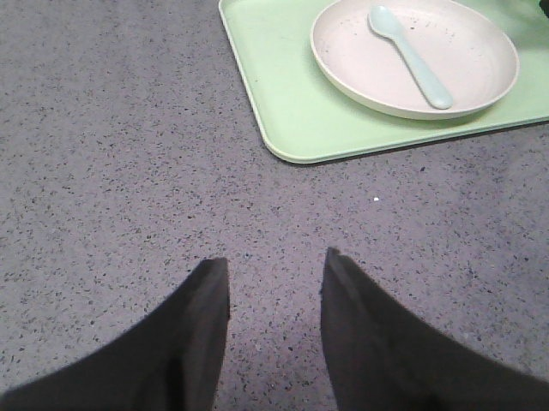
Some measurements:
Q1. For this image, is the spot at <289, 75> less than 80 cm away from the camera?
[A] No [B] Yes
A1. [B]

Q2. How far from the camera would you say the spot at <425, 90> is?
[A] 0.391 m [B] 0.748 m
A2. [A]

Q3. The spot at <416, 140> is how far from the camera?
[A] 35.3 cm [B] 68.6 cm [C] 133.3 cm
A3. [A]

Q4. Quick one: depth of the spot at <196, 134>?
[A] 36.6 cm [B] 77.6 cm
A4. [A]

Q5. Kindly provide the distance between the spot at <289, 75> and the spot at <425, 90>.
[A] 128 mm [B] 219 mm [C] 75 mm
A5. [A]

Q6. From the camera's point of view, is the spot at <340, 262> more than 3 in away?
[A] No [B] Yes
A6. [B]

